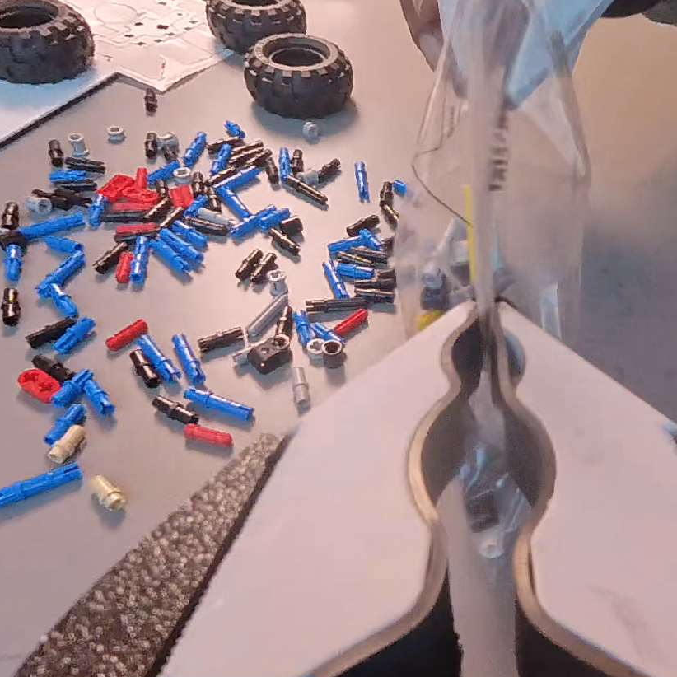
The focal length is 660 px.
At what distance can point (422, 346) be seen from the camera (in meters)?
0.117

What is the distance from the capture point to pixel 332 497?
0.288ft

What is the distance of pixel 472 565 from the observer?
0.635 feet

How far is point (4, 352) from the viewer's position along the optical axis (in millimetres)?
271
